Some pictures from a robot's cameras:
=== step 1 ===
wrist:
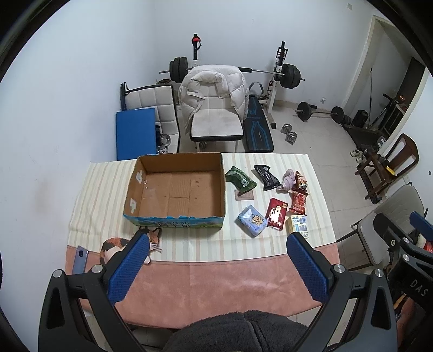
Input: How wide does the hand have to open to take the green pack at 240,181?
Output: 6.6cm
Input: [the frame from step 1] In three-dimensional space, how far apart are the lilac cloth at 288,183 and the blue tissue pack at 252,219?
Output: 21.9cm
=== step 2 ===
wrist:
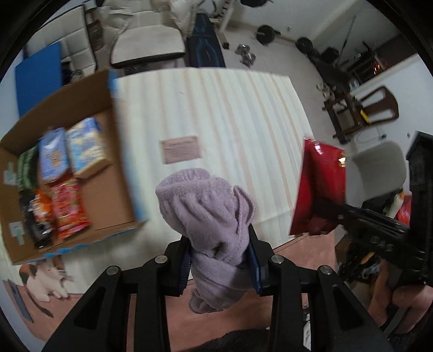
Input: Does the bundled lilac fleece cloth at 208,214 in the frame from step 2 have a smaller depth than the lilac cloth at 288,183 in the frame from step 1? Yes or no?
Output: yes
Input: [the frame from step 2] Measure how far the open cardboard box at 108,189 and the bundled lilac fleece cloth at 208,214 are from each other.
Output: 23.6cm
